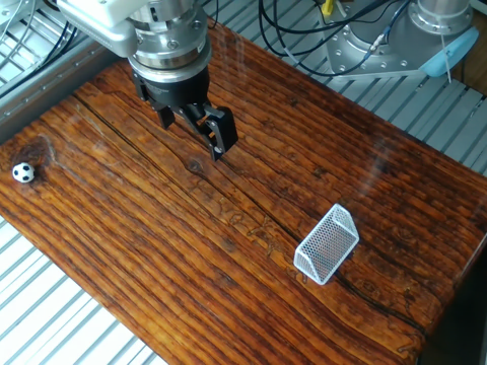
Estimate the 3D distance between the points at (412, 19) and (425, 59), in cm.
7.9
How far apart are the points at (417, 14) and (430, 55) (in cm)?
7.9
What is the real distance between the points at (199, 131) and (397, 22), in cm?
51.8
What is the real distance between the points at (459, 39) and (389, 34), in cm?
13.7
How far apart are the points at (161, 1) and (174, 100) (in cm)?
12.6
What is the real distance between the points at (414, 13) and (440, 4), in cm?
6.9
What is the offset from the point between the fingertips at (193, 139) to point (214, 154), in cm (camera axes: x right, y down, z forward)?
3.4, 2.3, -3.2
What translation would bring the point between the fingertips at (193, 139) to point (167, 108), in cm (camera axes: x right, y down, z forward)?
-3.3, -4.0, -1.0
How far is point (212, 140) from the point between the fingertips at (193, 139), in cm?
7.3
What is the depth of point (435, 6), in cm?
79.0
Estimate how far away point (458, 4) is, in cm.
77.5
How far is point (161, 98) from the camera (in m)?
0.525
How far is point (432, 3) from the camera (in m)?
0.790
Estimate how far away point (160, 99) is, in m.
0.527
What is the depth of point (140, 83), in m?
0.593
